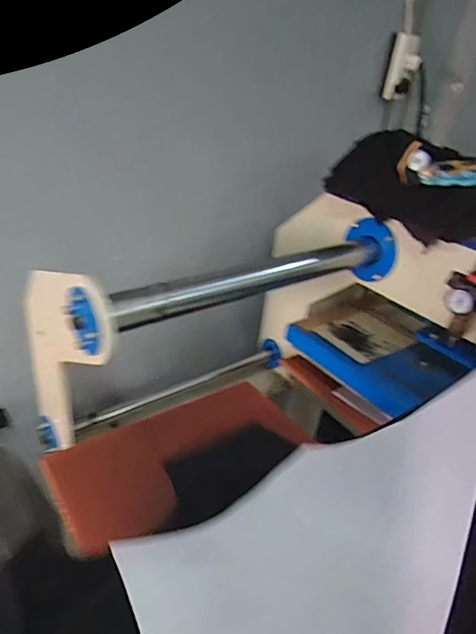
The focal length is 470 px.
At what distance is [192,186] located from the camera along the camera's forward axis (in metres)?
1.313

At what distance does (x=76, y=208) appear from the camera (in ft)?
4.285

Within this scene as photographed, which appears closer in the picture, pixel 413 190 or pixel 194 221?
pixel 413 190

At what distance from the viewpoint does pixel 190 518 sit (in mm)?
726

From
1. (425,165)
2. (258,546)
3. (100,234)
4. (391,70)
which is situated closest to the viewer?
(258,546)

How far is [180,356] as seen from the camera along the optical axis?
1.219 meters

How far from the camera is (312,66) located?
4.158 ft

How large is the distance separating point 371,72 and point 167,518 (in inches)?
43.70

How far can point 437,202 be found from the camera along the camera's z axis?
747 mm

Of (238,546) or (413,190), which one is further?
(413,190)

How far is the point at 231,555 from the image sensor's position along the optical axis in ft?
1.493

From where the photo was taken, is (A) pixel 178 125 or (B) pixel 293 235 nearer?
(B) pixel 293 235

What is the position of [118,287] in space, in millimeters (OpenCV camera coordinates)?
(-345, -86, 1365)

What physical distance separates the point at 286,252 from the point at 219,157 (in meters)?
0.380

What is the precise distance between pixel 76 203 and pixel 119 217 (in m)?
0.120

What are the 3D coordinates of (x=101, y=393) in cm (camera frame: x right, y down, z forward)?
(-33.9, 19.0, 117.5)

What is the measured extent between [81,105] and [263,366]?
840 mm

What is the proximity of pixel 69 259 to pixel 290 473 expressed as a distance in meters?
0.962

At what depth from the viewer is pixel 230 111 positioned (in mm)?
1290

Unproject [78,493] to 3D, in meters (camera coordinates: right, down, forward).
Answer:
(-0.244, 0.270, 0.718)

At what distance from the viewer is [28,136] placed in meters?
1.265

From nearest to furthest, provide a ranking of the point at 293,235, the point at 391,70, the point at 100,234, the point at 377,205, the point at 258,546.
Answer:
the point at 258,546 → the point at 377,205 → the point at 293,235 → the point at 391,70 → the point at 100,234

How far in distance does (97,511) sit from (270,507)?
330 mm
